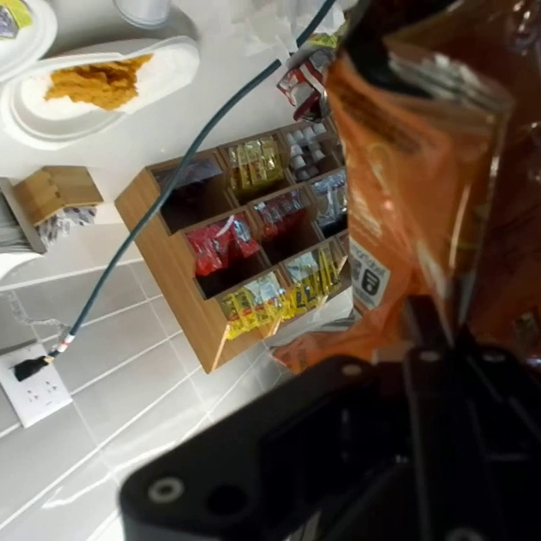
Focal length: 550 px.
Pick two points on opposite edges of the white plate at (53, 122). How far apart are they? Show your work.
True span ≈ 22.1 cm
Edges: (3, 124), (195, 44)
Apparent span = √((195 - 3)² + (124 - 44)²) = 208 px
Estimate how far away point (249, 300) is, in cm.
109.4
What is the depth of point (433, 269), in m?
0.14
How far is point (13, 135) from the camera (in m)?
0.62
